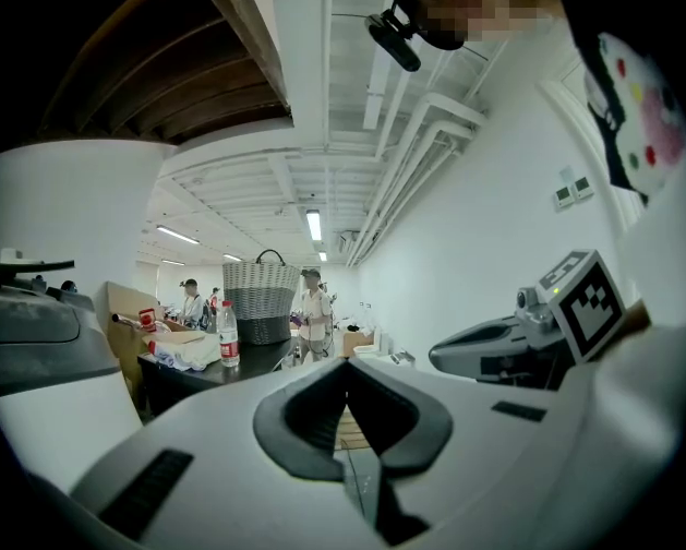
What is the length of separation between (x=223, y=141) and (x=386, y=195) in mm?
1859

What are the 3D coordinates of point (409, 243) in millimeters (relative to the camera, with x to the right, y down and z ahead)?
(910, -427, 2138)

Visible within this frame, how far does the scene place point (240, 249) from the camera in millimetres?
4535

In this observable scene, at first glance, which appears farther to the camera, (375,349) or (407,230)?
(375,349)

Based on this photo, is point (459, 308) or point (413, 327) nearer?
point (459, 308)

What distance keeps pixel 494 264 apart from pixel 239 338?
1616 millimetres

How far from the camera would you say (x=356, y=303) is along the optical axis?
484.5cm

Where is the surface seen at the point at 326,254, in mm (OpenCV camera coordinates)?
(-481, -594, 4780)

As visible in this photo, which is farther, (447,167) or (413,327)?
(413,327)

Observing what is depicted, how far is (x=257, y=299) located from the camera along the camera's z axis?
2.376ft

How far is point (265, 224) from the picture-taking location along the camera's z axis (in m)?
3.375

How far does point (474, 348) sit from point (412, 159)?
1.654 metres

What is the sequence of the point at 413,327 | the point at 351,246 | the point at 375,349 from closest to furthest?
the point at 413,327 < the point at 375,349 < the point at 351,246

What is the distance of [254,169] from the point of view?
69.14 inches

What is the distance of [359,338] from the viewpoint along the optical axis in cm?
294.9

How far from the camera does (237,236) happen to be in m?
3.731

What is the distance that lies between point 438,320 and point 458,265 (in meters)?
0.603

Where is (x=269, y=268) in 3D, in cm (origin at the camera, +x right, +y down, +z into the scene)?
(-35.2, -2.9, 75.3)

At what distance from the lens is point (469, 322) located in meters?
1.108

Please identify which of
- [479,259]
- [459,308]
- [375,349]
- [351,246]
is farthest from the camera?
[351,246]

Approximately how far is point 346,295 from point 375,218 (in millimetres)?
2875

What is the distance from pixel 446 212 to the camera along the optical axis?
53.57 inches

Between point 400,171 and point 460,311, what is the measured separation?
57.00 inches
